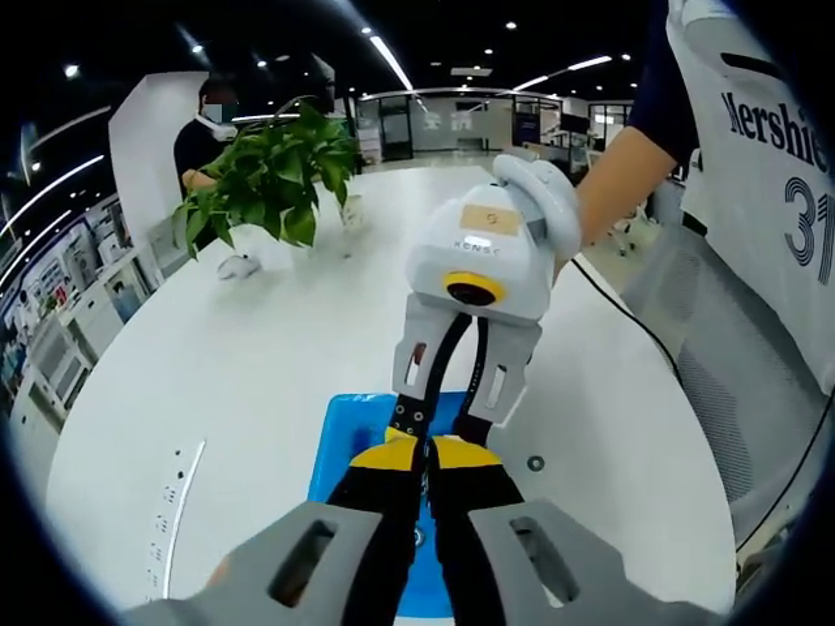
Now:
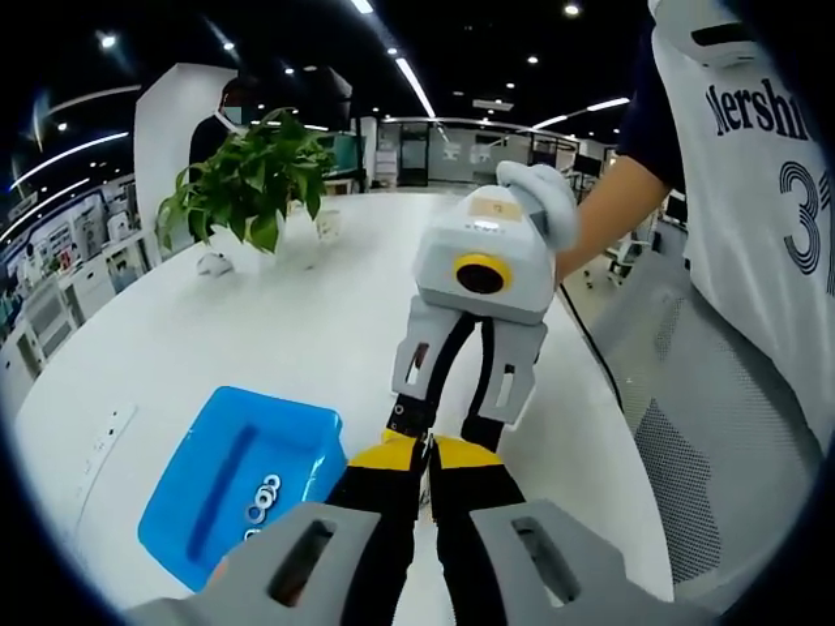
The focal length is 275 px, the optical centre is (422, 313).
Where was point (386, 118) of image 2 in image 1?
[363, 96]
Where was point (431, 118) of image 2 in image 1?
[409, 90]
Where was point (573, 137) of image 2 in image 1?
[555, 96]
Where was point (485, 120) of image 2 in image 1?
[465, 87]
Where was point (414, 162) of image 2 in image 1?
[397, 136]
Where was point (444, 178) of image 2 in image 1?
[428, 148]
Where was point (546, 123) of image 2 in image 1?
[526, 84]
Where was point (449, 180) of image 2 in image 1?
[433, 150]
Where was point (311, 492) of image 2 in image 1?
hidden
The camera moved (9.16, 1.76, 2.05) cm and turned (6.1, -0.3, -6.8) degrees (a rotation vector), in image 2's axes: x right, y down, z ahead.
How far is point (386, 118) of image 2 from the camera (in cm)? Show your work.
Same point in image 1: (363, 96)
Lens distortion: too large to triangulate
Estimated depth ≈ 519.1 cm
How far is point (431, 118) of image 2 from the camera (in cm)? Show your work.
Same point in image 1: (409, 90)
Lens distortion: too large to triangulate
Estimated depth ≈ 511.9 cm
